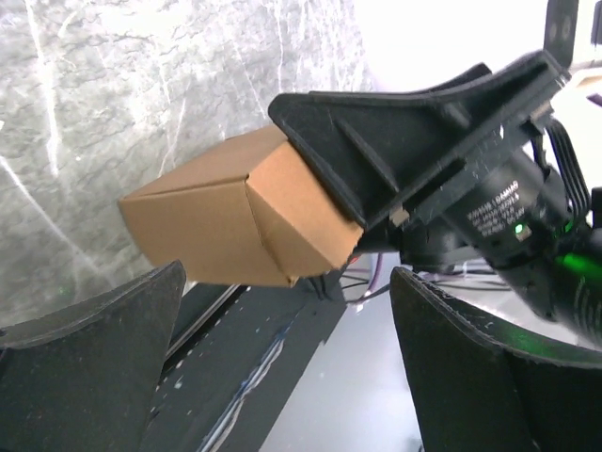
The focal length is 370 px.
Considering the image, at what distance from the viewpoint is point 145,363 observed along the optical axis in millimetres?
115

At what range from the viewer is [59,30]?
0.197 metres

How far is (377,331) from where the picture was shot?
1.695 feet

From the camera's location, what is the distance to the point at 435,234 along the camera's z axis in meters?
0.344

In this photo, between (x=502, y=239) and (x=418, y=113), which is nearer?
(x=418, y=113)

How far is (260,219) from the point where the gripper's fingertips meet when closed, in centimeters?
2.7

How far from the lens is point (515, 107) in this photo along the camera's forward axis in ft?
0.469

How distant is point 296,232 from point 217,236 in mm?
46

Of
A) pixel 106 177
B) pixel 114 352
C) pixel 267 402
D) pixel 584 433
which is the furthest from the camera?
pixel 267 402

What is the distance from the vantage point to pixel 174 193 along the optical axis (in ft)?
0.597

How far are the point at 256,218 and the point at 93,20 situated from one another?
162 mm

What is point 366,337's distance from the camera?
485 millimetres

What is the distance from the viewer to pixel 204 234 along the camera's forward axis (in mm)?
187

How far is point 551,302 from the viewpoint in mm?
187

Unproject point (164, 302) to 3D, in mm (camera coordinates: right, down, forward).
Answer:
(-48, 26, 130)

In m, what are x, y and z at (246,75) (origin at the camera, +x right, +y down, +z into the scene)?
(-0.047, -0.134, 0.324)

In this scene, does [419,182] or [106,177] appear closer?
[419,182]

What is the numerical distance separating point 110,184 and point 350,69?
397mm

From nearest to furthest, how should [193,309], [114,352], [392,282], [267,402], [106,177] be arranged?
[114,352] → [392,282] → [106,177] → [193,309] → [267,402]

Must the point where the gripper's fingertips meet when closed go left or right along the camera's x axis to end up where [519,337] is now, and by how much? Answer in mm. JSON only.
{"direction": "right", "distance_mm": 53}

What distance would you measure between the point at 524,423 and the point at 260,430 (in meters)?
0.285

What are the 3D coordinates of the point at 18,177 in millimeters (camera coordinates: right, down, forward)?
(-137, -25, 177)

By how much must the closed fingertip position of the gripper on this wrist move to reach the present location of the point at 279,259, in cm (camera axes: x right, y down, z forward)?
(-0.3, -0.3, 2.2)

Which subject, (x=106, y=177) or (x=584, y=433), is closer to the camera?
(x=584, y=433)

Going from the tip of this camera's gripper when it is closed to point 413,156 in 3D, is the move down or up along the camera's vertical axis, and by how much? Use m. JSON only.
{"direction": "up", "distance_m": 0.051}

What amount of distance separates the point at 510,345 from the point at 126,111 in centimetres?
23.4

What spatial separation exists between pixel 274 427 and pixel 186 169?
0.765 feet
